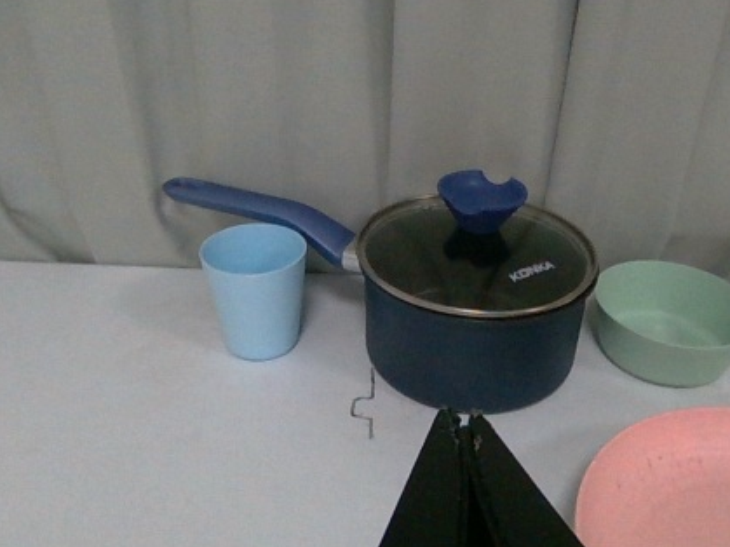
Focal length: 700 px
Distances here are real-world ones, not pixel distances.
<question>how far between point <351, 241> and point <713, 434>
Roughly is fine. Write numbers in words.</question>
<answer>Twenty-eight centimetres</answer>
<question>Compute the depth of point <563, 352> in camera coordinates. Roughly is fine. Write numbers in words.</question>
<answer>Forty-eight centimetres</answer>
<question>How far is point <713, 434> from where the picture was taken? Roughly is fine. Write numbers in words.</question>
<answer>Forty-four centimetres</answer>
